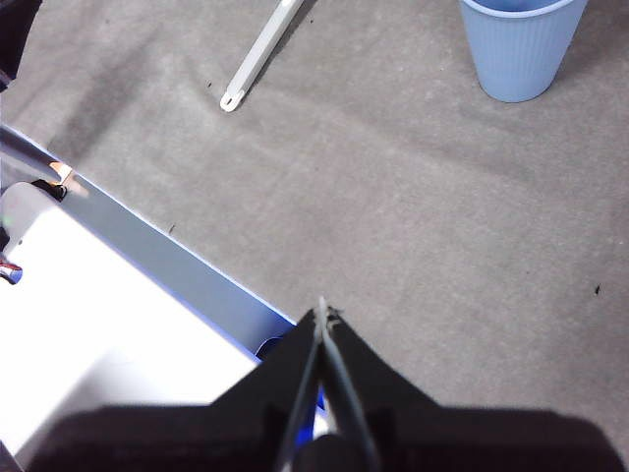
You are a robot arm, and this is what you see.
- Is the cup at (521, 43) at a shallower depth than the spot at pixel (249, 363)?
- yes
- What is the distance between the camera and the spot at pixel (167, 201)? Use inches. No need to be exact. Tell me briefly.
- About 17 inches from the camera.
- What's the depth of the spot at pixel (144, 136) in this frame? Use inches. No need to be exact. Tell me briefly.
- 18 inches.
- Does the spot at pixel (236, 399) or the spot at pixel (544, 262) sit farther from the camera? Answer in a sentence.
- The spot at pixel (544, 262) sits farther back.
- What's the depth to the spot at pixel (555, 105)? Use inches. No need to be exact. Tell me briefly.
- 13 inches, roughly.
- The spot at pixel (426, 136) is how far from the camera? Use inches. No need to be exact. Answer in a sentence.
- The depth is 14 inches.
